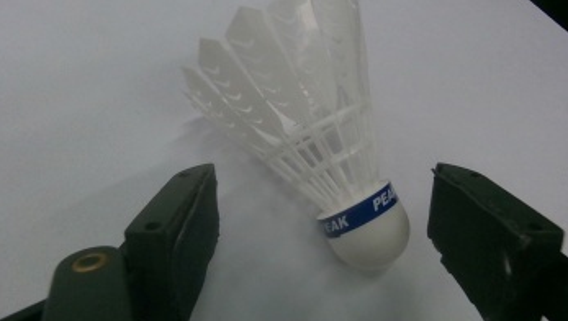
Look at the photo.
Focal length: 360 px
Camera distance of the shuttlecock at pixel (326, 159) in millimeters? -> 103mm
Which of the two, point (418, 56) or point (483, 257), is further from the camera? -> point (418, 56)
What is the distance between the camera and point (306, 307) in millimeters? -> 108mm
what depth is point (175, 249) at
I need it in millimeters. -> 67mm
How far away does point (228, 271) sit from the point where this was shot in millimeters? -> 108mm
